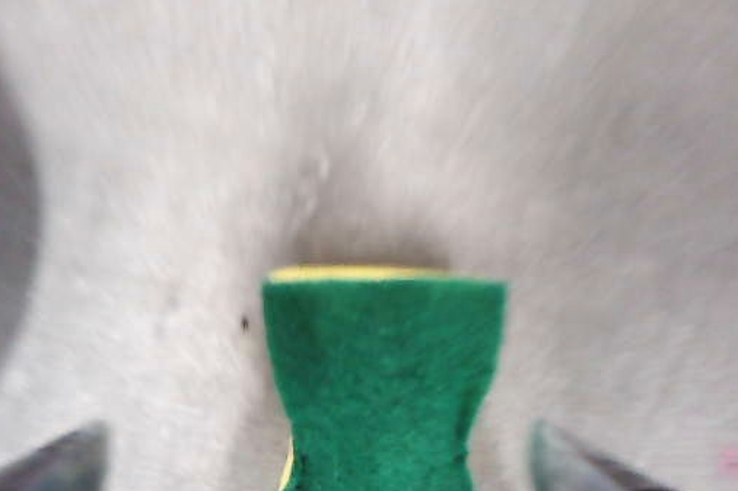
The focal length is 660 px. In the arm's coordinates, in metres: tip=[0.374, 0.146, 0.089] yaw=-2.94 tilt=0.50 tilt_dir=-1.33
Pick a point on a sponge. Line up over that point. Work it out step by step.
Sponge: at (385, 351)
Spot straight below the gripper: (322, 427)
Gap right in the image ≈ 0.016 m
Gap up in the image ≈ 0.020 m
Image right, in the arm's axes = (cos(yaw), sin(yaw)) = (cos(-2.94), sin(-2.94)) = (-0.980, -0.200)
Image up, in the arm's axes = (-sin(yaw), cos(yaw)) = (0.200, -0.980)
Move = gap right · image right + gap up · image up = 0.016 · (-0.980, -0.200) + 0.020 · (0.200, -0.980) = (-0.012, -0.023) m
Goal = tip + move = (0.374, 0.146) + (-0.012, -0.023) = (0.362, 0.123) m
Length of the move = √((-0.012)² + (-0.023)²) = 0.026 m
Lined up to begin with (within 0.02 m)? 0.026 ≥ 0.02, so no
